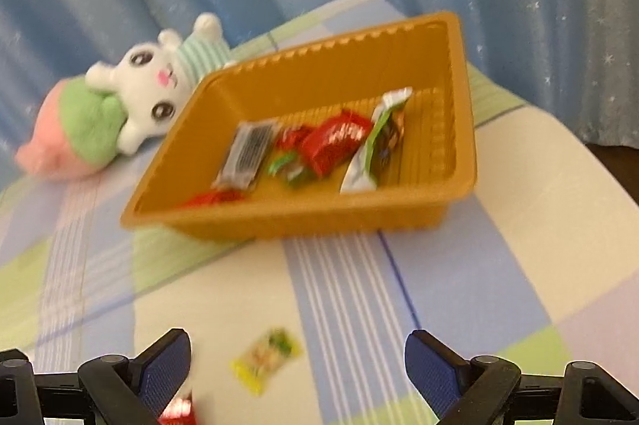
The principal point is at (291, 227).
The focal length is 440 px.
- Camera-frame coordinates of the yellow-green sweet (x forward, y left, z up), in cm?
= [28.6, 2.0, -8.3]
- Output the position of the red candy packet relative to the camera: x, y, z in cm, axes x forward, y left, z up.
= [27.1, 7.7, -12.6]
